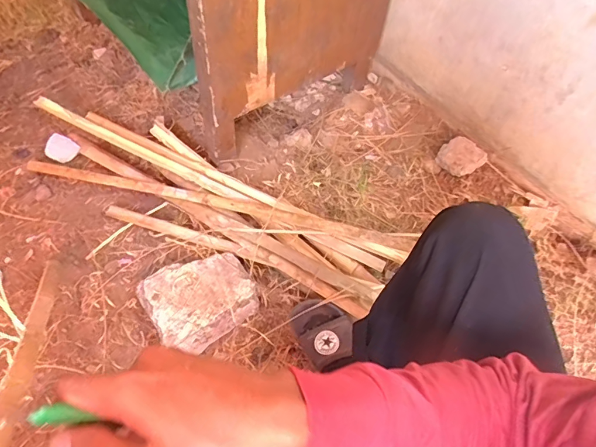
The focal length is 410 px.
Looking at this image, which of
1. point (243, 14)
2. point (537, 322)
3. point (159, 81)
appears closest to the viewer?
point (537, 322)

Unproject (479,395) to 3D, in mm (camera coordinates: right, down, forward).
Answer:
(141, 133, 319)

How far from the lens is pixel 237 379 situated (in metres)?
0.255

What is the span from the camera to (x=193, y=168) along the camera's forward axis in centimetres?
97.3

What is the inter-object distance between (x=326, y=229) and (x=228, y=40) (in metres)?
0.411

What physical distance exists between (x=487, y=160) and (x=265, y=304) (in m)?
0.658

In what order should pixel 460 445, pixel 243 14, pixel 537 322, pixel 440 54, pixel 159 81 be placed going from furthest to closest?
pixel 440 54 > pixel 159 81 > pixel 243 14 > pixel 537 322 > pixel 460 445

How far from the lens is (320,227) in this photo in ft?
2.843

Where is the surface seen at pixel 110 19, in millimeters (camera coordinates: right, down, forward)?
(-459, -502, 1025)

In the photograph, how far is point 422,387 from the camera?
305 millimetres

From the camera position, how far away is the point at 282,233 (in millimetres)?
897

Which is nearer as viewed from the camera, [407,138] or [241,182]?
[241,182]

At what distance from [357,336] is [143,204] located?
59.3 centimetres

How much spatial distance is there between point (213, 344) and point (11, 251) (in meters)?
0.499

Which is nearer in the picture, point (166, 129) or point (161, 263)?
point (161, 263)

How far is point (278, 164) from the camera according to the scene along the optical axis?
1062 millimetres

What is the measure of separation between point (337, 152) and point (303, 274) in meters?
0.398

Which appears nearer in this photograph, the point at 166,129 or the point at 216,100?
the point at 216,100

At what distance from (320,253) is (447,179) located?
15.57 inches

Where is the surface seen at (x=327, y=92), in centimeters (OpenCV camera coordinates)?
(8.9, -39.8, 125.8)

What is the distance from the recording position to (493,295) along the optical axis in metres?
0.398

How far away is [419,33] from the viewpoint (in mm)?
1065

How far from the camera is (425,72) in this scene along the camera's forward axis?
110.7 cm
